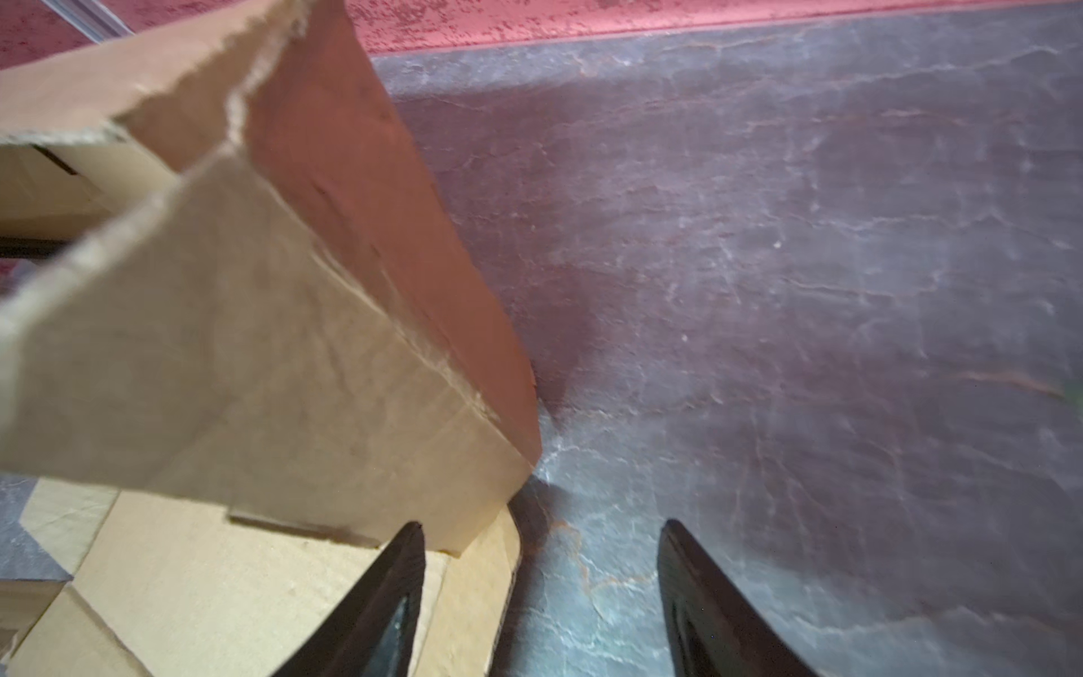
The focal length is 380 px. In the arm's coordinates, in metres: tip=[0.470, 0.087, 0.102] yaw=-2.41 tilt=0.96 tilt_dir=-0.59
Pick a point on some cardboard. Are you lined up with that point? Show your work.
Cardboard: at (261, 351)
Going straight down, the gripper lands at: (594, 537)
Offset right in the image: about -0.028 m
Offset up in the image: about 0.029 m
Image right, in the arm's axes = (cos(yaw), sin(yaw)) = (cos(-2.41), sin(-2.41)) = (-0.744, -0.668)
Image up, in the arm's axes = (-sin(yaw), cos(yaw)) = (0.668, -0.744)
Move = offset right * image right + offset up * image up = -0.028 * (-0.744, -0.668) + 0.029 * (0.668, -0.744) = (0.040, -0.003) m
New position = tip + move = (0.470, 0.087) + (0.040, -0.003) = (0.510, 0.084) m
Length of the move = sqrt(0.040^2 + (-0.003)^2) = 0.040 m
Lined up (within 0.02 m)? 0.040 >= 0.02, so no
